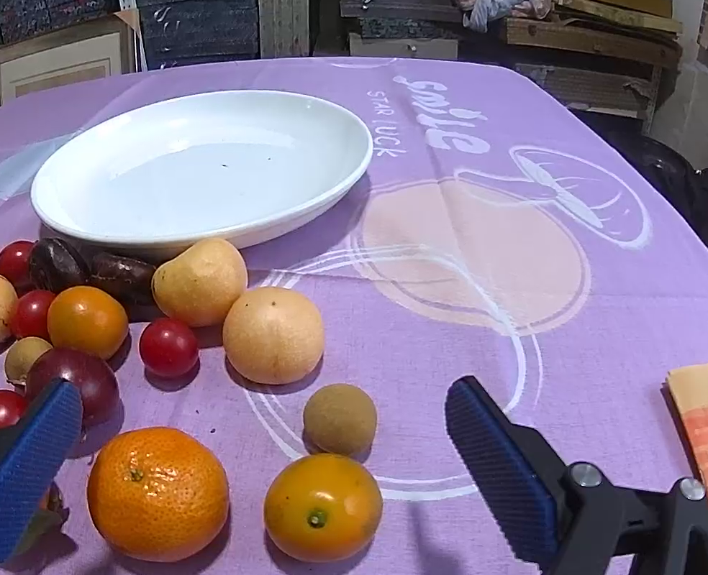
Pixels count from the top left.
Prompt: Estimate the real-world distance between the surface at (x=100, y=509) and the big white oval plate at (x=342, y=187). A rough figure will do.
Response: ~20 centimeters

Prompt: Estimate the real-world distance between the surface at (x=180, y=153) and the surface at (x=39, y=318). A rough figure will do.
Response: ~22 centimeters

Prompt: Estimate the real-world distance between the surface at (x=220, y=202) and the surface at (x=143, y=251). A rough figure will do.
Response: ~9 centimeters

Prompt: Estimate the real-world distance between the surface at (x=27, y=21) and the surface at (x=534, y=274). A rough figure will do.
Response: ~179 centimeters

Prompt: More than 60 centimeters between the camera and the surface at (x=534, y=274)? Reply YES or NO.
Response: NO

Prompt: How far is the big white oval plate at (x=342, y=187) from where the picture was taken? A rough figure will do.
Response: Its depth is about 25 centimeters.

